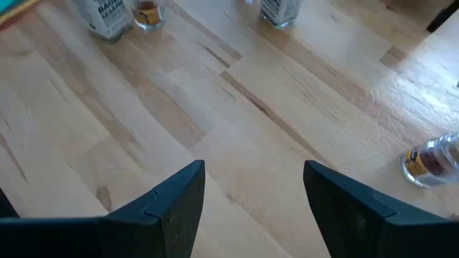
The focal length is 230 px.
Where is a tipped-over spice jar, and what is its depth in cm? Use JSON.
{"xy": [429, 164], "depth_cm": 21.3}
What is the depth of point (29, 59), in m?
0.267
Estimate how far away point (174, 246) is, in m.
0.068
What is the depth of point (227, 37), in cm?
30.4
